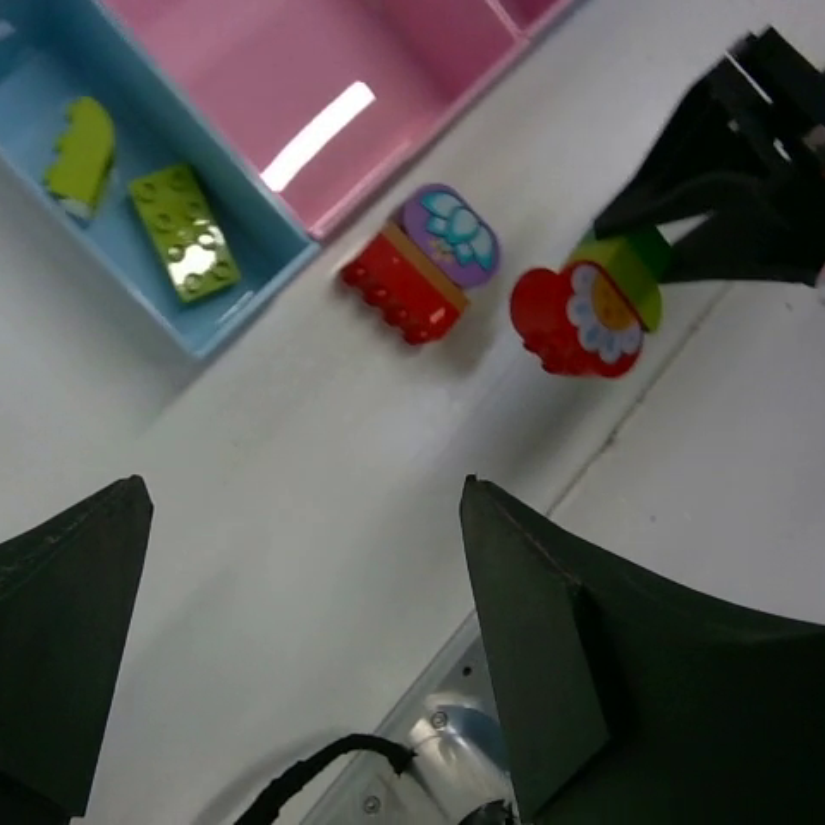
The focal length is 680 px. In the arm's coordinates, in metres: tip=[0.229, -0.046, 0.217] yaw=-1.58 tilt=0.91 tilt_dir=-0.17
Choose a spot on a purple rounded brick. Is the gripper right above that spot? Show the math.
Purple rounded brick: pixel (439, 222)
Where the gripper would land: (237, 457)
Error right in the picture ≈ 0.106 m
Error up in the picture ≈ 0.124 m
Picture right, in the arm's axes = (cos(yaw), sin(yaw)) = (cos(-1.58), sin(-1.58)) = (-0.009, -1.000)
Picture up, in the arm's axes = (-sin(yaw), cos(yaw)) = (1.000, -0.009)
Move = error right × picture right + error up × picture up = 0.106 × (-0.009, -1.000) + 0.124 × (1.000, -0.009) = (0.123, -0.107) m
New position = tip + move = (0.229, -0.046) + (0.123, -0.107) = (0.352, -0.153) m
Distance to move = √(0.123² + (-0.107)²) = 0.163 m
Lined up (within 0.02 m)? 0.163 ≥ 0.02, so no
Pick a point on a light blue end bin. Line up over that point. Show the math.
Light blue end bin: pixel (11, 61)
Where the gripper would land: (237, 457)
Error right in the picture ≈ -0.107 m
Error up in the picture ≈ 0.190 m
Picture right, in the arm's axes = (cos(yaw), sin(yaw)) = (cos(-1.58), sin(-1.58)) = (-0.009, -1.000)
Picture up, in the arm's axes = (-sin(yaw), cos(yaw)) = (1.000, -0.009)
Move = error right × picture right + error up × picture up = -0.107 × (-0.009, -1.000) + 0.190 × (1.000, -0.009) = (0.191, 0.105) m
New position = tip + move = (0.229, -0.046) + (0.191, 0.105) = (0.420, 0.059) m
Distance to move = √(0.191² + 0.105²) = 0.218 m
Already lined up (within 0.02 m)? 0.218 ≥ 0.02, so no
